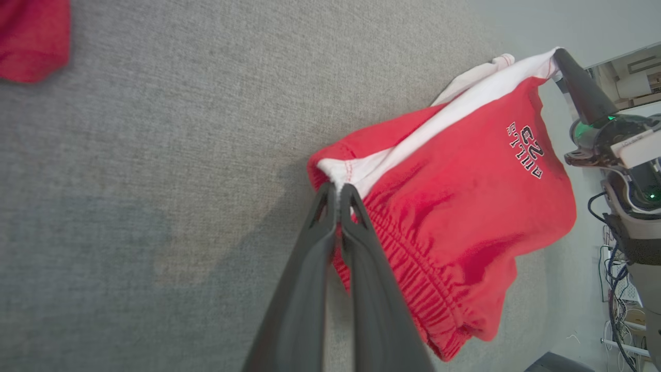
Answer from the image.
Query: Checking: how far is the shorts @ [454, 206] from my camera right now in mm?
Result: 170 mm.
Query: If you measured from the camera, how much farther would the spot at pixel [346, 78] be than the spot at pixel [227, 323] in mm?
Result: 45 mm.
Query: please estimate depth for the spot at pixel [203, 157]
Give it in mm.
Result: 103 mm.
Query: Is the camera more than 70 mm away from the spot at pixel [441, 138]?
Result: Yes.
